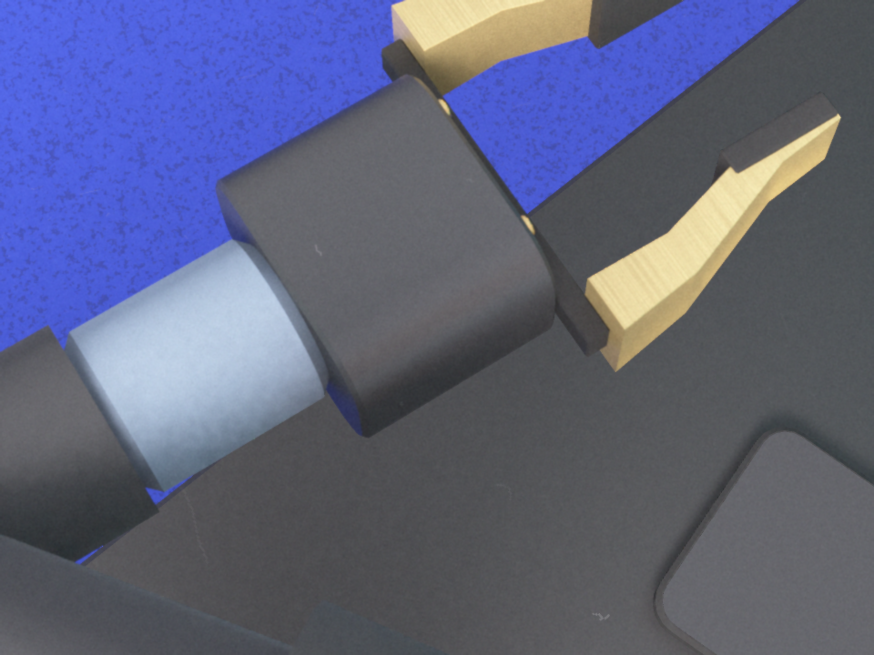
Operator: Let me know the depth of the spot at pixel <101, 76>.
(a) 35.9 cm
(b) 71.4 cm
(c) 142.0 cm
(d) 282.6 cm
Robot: c
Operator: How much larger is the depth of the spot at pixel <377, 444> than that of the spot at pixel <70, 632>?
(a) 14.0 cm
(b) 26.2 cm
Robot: b
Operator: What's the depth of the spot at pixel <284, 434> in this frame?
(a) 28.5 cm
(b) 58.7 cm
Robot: b
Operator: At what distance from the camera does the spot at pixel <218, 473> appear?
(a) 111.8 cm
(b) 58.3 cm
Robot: b
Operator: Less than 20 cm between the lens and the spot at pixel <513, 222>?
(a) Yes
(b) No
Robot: b
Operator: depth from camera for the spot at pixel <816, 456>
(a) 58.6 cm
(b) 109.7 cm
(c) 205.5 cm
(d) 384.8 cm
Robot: a
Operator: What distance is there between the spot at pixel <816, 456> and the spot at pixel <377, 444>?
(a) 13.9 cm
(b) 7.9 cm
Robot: a
